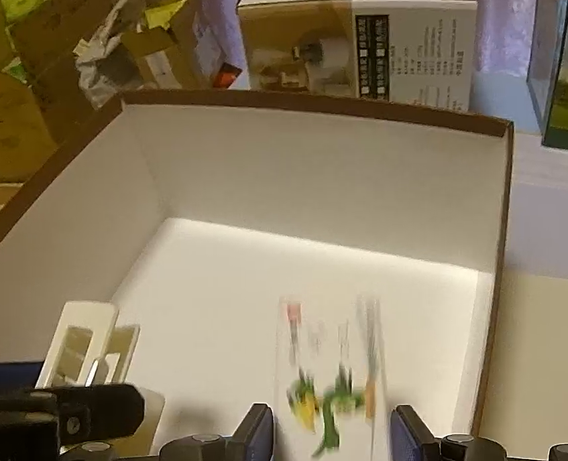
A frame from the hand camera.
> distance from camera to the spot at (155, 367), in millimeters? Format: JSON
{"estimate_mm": 291}
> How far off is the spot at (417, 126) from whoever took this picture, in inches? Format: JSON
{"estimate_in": 9.8}
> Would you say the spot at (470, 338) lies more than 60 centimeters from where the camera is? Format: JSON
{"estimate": false}
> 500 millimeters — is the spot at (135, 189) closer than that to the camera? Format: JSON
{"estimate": true}
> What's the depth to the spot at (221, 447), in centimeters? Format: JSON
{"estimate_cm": 9.9}
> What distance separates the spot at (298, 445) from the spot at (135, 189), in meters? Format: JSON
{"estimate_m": 0.259}
